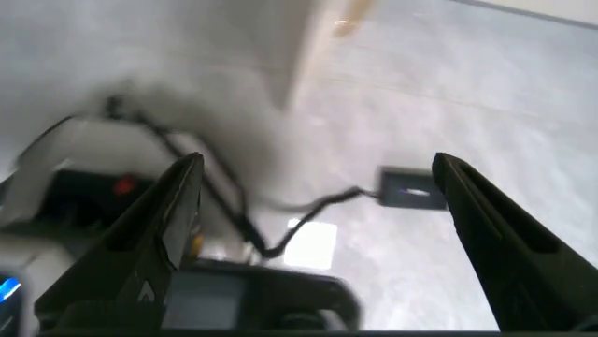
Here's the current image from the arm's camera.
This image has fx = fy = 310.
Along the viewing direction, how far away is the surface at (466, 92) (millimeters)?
Approximately 923 mm.

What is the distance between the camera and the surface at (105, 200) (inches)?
Approximately 23.5 in.

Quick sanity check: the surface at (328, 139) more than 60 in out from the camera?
No.

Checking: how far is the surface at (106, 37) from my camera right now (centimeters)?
Approximately 82.3 cm.

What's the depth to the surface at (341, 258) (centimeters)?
Approximately 95.1 cm.

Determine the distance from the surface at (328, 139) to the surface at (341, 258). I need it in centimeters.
Approximately 37.0 cm.

